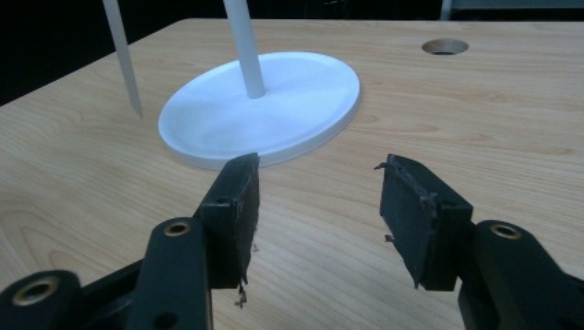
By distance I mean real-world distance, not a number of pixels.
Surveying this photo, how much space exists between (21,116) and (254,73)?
34.5cm

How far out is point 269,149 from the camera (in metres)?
0.239

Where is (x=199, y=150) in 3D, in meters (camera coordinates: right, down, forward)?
(-0.078, -0.013, 0.256)

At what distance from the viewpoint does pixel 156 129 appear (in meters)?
0.315

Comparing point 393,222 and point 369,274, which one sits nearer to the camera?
point 393,222

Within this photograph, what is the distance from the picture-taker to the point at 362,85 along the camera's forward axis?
0.312m

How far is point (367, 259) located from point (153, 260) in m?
0.133

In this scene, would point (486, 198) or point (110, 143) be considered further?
point (110, 143)

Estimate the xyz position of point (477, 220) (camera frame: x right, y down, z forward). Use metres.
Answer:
(0.110, 0.032, 0.175)

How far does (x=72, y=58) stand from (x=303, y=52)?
51.9cm

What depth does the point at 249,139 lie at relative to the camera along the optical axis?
255mm

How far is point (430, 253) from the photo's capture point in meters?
0.076

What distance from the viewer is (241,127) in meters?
0.273

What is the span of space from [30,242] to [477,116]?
14.26 inches

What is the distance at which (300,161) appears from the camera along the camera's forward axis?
0.240m

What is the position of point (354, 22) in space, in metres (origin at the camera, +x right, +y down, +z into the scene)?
(0.099, -0.222, 0.461)

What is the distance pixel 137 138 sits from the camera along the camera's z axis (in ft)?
1.012

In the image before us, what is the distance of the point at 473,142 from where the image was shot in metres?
0.223

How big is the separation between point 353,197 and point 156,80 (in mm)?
343

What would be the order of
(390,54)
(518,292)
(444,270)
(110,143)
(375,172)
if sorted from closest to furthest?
(518,292) → (444,270) → (375,172) → (110,143) → (390,54)

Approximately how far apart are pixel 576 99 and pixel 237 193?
299mm

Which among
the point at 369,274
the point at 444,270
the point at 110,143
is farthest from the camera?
the point at 110,143

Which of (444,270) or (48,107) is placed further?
(48,107)
